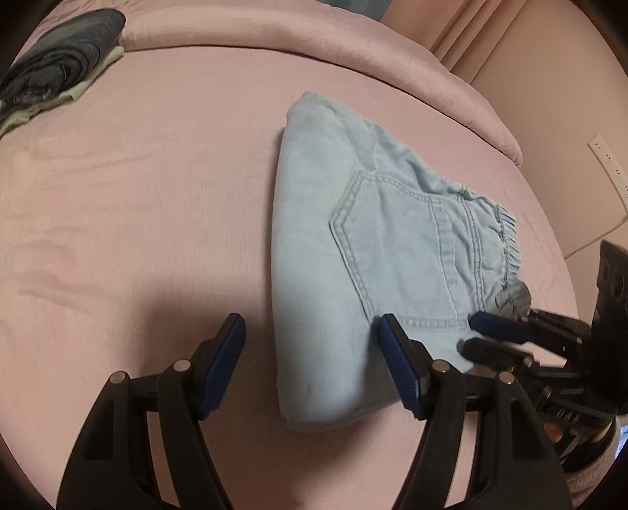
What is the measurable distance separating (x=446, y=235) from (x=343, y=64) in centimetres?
37.2

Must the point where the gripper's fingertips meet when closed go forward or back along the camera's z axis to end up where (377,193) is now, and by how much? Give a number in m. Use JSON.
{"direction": "forward", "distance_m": 0.026}

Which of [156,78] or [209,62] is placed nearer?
[156,78]

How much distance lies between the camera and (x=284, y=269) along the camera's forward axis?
0.118 metres

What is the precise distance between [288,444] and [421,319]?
0.356ft

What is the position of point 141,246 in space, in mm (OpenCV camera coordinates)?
(-90, -5, 104)

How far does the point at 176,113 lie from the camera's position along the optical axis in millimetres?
158

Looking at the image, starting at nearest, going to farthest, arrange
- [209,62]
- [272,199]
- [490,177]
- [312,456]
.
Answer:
1. [312,456]
2. [272,199]
3. [209,62]
4. [490,177]

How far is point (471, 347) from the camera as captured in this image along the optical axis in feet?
0.462

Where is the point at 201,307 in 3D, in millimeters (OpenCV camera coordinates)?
(-51, 24, 103)

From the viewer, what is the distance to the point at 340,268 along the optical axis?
0.125 meters

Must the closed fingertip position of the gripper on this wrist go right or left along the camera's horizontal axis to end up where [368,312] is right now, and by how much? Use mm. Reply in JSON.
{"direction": "right", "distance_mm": 31}

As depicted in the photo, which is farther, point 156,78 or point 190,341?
point 156,78

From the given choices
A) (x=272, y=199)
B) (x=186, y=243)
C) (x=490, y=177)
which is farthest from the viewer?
(x=490, y=177)

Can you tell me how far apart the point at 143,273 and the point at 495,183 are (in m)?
0.516

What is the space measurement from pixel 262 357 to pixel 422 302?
0.347 ft

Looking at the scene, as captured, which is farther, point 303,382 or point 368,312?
point 368,312

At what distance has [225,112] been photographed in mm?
176

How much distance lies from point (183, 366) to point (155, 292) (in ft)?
0.155

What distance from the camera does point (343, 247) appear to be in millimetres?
130

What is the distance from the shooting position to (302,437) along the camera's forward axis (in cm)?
9.0

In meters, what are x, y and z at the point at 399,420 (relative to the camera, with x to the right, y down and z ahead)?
(0.050, 0.094, 0.107)

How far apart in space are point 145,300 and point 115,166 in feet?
0.340

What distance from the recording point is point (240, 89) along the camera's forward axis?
203 mm

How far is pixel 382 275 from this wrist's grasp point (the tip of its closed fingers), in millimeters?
49

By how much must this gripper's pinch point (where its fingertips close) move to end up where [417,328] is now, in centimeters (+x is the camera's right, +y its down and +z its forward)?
(6.8, 1.0, 0.6)

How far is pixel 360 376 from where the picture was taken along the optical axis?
10.5 cm
